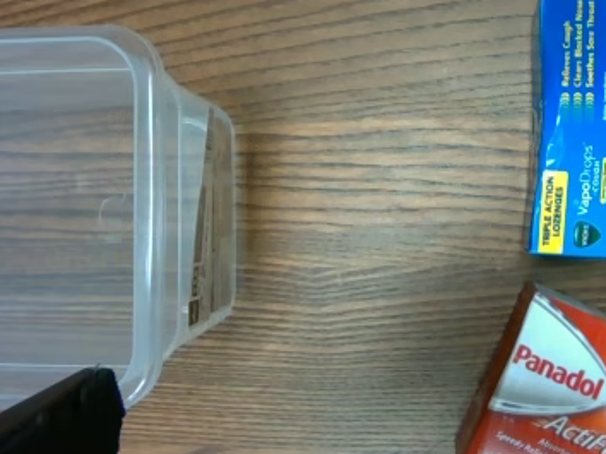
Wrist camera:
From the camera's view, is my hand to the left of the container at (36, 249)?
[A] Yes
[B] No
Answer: [B] No
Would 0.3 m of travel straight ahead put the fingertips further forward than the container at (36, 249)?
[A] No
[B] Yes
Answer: [B] Yes
